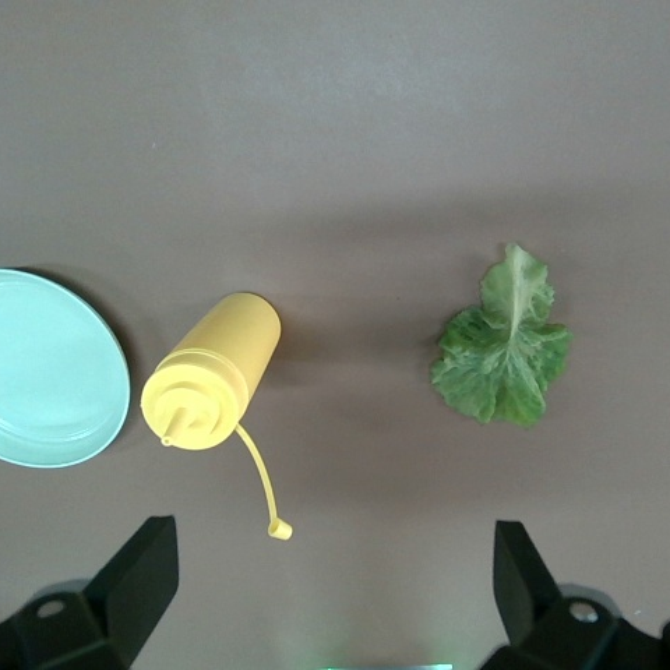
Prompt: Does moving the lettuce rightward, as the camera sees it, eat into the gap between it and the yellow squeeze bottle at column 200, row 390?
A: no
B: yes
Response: A

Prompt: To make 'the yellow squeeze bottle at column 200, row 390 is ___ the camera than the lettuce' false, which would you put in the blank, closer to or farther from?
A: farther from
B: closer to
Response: A

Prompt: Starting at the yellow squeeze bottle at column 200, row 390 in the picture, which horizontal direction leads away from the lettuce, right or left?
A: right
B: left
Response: B

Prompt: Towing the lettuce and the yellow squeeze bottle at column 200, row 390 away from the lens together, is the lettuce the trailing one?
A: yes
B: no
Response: B

